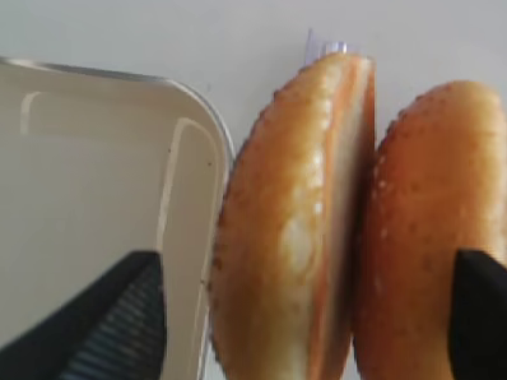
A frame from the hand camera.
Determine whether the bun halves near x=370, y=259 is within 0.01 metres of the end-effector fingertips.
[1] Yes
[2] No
[2] No

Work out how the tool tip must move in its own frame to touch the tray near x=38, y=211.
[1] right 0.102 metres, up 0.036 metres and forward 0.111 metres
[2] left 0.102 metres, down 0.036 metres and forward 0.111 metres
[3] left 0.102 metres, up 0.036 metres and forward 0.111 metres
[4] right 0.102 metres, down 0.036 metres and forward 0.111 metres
[2] left 0.102 metres, down 0.036 metres and forward 0.111 metres

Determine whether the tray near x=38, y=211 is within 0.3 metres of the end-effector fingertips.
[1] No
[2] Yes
[2] Yes

